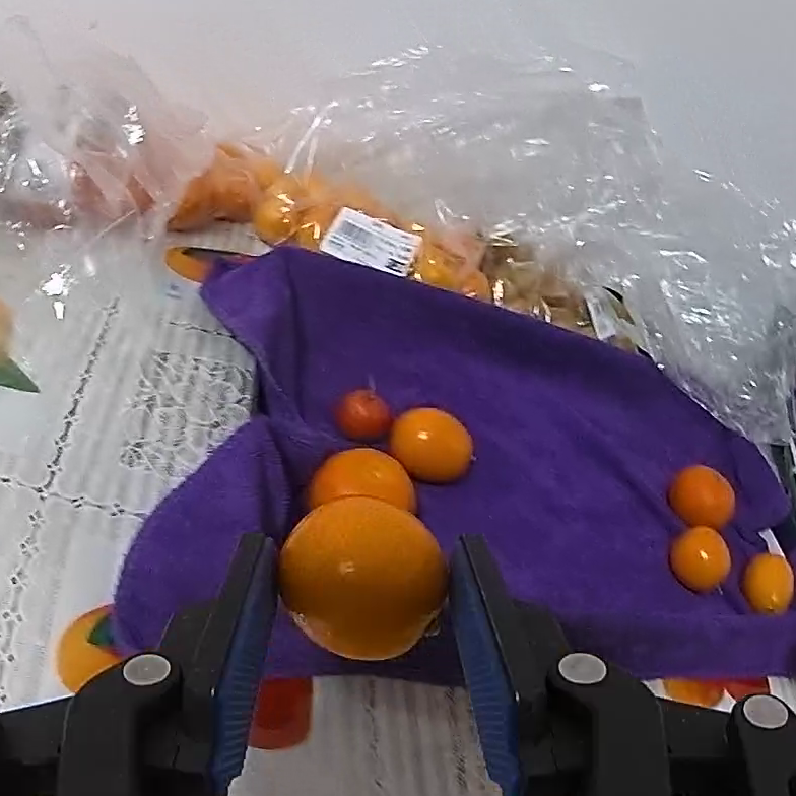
Work out which of the purple terry towel and the smooth round orange fruit @ 362,569 is closer to the camera.
the smooth round orange fruit
To pick up the smooth round orange fruit @ 362,569, how wide is it across? A rough figure will do.
31 mm
distance the purple terry towel @ 583,437 and the smooth round orange fruit @ 362,569
A rough figure will do.
272 mm
